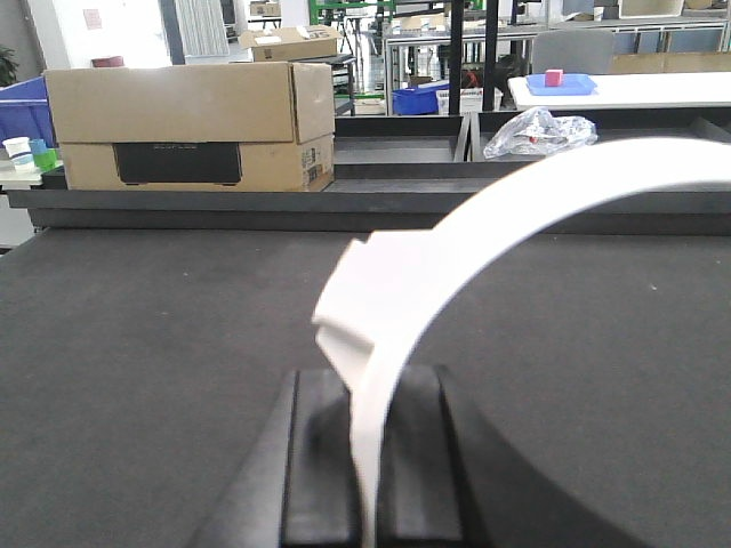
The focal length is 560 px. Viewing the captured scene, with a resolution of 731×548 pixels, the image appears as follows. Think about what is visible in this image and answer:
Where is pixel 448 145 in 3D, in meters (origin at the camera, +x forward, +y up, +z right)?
(1.476, 0.292, 0.220)

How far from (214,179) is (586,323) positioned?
2.231 ft

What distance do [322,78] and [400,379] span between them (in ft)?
3.417

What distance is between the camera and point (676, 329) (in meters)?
0.692

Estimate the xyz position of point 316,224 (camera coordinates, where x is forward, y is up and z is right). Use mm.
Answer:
(1014, 59, -86)

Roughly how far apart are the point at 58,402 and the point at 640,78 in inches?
92.97

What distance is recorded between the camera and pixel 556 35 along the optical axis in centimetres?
291.5

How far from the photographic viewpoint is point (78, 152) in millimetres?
1057

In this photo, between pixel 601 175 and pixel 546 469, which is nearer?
pixel 601 175

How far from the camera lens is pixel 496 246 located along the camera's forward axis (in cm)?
10.3

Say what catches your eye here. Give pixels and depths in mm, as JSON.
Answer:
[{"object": "PVC pipe", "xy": [514, 199], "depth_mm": 110}, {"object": "cardboard box", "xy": [183, 127], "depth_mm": 1002}]

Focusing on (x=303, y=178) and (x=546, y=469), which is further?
(x=303, y=178)

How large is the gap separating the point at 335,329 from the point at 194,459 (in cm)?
50.9

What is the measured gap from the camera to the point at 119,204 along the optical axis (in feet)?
3.442

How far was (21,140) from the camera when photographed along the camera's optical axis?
63.66 inches

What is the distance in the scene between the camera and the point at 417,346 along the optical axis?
664 mm

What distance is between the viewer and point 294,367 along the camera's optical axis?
670 mm

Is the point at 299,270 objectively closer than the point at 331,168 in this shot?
Yes
